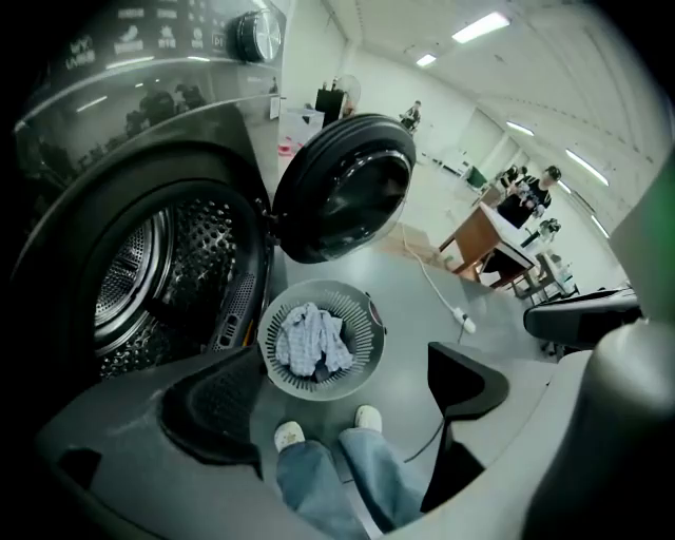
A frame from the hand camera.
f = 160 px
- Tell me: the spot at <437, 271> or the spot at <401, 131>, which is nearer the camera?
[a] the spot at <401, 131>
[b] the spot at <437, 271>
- a
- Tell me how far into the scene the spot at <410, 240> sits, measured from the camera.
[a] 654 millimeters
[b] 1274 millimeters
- b
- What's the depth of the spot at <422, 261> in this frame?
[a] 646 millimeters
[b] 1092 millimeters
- b
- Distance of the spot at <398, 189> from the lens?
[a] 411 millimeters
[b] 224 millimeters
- a
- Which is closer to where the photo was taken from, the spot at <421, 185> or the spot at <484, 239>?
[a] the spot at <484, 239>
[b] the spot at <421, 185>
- a
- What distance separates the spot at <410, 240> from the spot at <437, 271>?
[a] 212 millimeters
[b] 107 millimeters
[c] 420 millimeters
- c
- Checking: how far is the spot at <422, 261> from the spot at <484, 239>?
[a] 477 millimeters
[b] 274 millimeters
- a
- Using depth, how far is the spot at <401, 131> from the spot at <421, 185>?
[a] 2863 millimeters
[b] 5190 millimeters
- a
